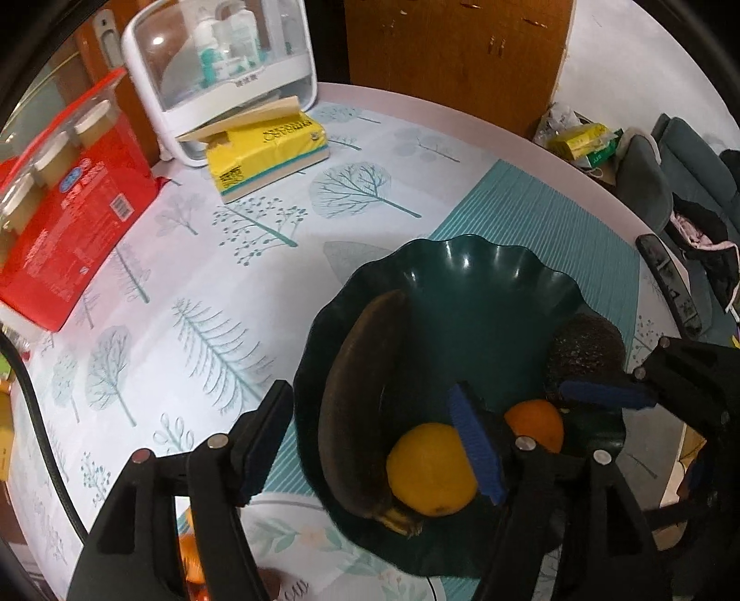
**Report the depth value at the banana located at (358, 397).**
Looks like 15.0 centimetres.

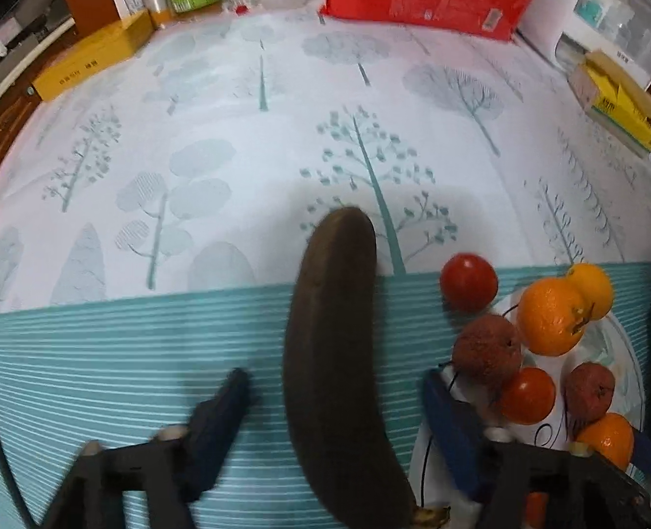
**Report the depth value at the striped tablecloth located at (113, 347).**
Looks like 12.4 centimetres.

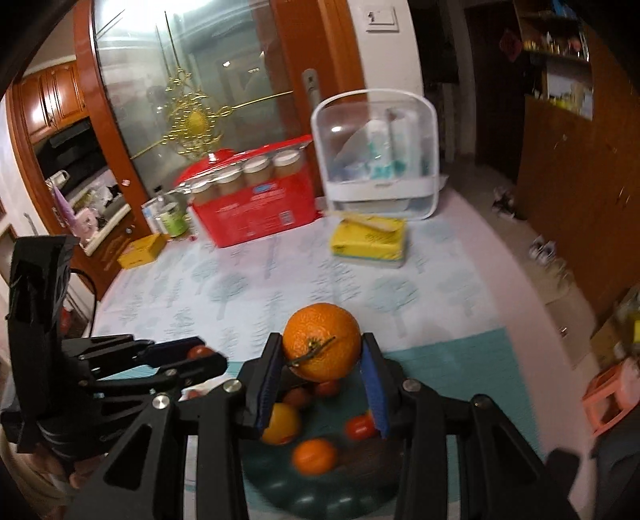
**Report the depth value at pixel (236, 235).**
Looks like 58.0 centimetres.

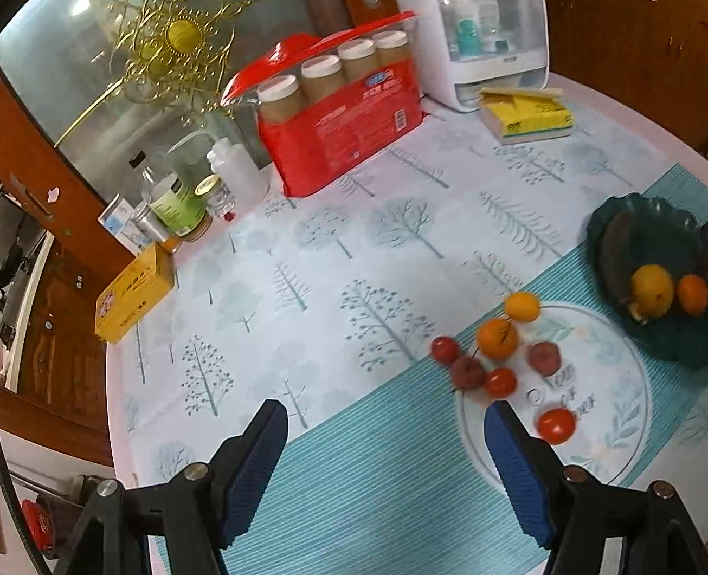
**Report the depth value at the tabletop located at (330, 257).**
Looks like 42.7 centimetres.

